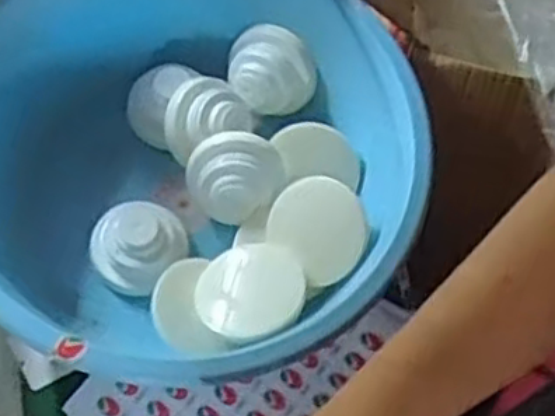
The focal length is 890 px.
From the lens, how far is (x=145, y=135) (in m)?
0.785

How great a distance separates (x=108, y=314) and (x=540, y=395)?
371 mm

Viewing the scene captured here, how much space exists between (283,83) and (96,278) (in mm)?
233

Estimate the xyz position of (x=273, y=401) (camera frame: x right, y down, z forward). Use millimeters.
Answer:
(-3, 156, 710)

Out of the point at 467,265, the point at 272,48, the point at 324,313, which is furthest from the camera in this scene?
the point at 272,48

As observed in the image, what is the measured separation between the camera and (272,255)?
0.684 metres

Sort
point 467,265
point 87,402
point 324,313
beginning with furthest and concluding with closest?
point 87,402, point 324,313, point 467,265

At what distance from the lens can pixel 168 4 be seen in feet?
2.555

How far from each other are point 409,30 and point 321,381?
312mm

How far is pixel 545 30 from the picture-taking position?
850 millimetres

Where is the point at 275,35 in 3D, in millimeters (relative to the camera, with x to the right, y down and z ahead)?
(-2, -148, 770)

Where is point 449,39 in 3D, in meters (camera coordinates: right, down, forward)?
(0.187, -0.184, 0.996)

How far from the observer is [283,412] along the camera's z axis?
27.97 inches

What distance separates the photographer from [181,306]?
67.2 centimetres

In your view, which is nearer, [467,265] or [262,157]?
[467,265]

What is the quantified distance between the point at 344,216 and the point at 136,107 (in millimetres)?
246

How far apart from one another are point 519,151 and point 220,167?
28.4 cm

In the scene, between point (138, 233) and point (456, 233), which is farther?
point (456, 233)

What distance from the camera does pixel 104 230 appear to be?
729 mm

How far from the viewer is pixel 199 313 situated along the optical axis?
671 millimetres

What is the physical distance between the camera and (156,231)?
70.8 cm

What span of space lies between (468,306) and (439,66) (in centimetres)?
41.1

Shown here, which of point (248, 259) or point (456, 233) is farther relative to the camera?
point (456, 233)
